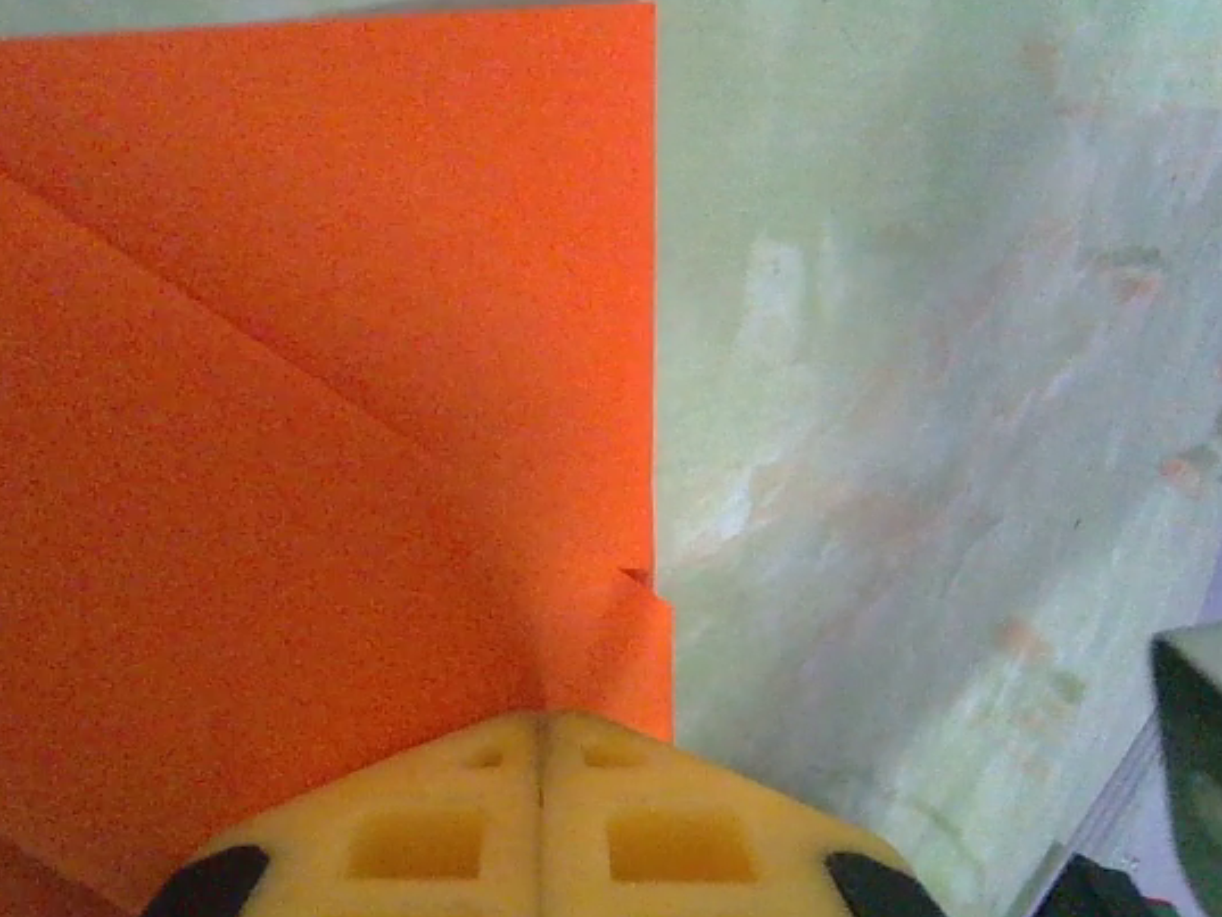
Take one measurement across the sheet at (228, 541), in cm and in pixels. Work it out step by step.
Real size ≈ 5.5 cm
Edge pixels: (213, 33), (237, 820)
Size in pixels = sqrt((237 - 213)^2 + (820 - 33)^2) = 787 px
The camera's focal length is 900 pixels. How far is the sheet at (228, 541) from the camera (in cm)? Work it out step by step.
Depth = focal length * real size / size in pixels = 900 * 5.5 / 787 = 6.3 cm
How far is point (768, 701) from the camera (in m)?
0.133
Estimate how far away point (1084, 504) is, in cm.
24.1
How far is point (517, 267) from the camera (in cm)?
7.3
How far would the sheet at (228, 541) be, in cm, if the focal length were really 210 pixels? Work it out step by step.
Depth = focal length * real size / size in pixels = 210 * 5.5 / 787 = 1.5 cm
